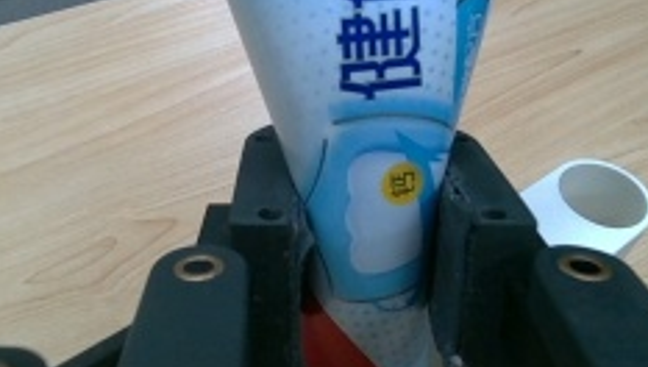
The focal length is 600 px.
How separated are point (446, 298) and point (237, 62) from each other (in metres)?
0.266

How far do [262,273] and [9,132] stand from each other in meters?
0.253

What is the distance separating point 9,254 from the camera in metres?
0.237

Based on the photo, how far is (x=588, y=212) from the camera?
146 millimetres

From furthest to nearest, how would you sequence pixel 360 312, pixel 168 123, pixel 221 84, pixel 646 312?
pixel 221 84
pixel 168 123
pixel 360 312
pixel 646 312

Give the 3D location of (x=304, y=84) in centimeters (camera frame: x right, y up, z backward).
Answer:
(-0.3, 1.3, -8.0)

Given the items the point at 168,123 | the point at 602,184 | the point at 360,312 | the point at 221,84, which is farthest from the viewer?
the point at 221,84

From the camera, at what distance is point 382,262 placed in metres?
0.088

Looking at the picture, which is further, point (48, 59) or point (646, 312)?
point (48, 59)

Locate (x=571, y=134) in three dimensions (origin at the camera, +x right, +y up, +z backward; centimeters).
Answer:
(12.1, 2.4, -30.2)

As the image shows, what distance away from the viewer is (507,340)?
0.083 metres

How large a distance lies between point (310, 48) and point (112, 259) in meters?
0.187

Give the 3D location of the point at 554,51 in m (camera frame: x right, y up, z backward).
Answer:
(0.133, 0.076, -0.349)

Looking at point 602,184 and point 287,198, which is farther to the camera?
point 602,184

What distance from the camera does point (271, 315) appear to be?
0.268ft

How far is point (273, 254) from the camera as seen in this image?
3.09 inches

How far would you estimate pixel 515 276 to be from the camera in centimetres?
8.0

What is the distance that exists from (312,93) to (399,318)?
36mm

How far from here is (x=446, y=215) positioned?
8.6cm

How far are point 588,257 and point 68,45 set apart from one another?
32.6cm

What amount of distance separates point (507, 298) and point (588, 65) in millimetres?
300

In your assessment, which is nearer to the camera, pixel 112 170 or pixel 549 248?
pixel 549 248

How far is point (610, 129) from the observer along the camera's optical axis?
306 millimetres
